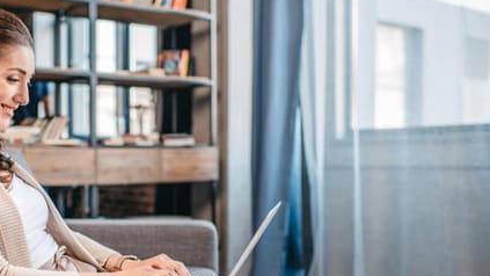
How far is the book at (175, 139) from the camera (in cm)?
364.1
